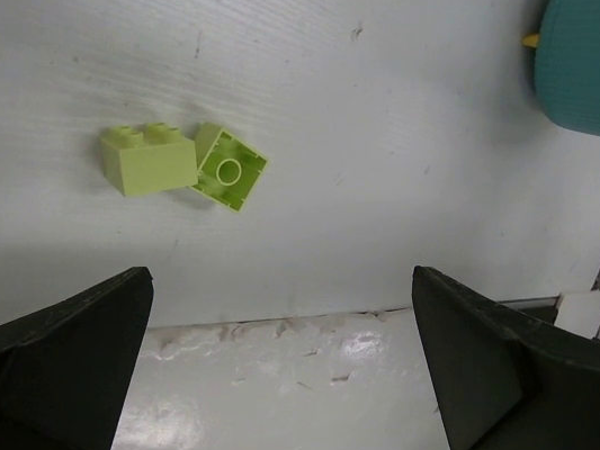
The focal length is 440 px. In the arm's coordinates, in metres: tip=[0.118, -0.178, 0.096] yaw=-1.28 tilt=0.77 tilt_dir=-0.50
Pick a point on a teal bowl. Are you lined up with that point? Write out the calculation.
Teal bowl: at (593, 55)
Going straight down, the gripper lands at: (177, 204)
Offset right in the image ≈ 0.278 m
Offset up in the image ≈ 0.069 m
Image right, in the arm's axes = (cos(yaw), sin(yaw)) = (cos(-1.28), sin(-1.28)) = (0.287, -0.958)
Image up, in the arm's axes = (-sin(yaw), cos(yaw)) = (0.958, 0.287)
Move = offset right × image right + offset up × image up = 0.278 × (0.287, -0.958) + 0.069 × (0.958, 0.287) = (0.146, -0.247) m
Target = tip + move = (0.118, -0.178) + (0.146, -0.247) = (0.264, -0.425) m
Length of the move = √(0.146² + (-0.247)²) = 0.287 m
Lined up (within 0.02 m)? 0.287 ≥ 0.02, so no
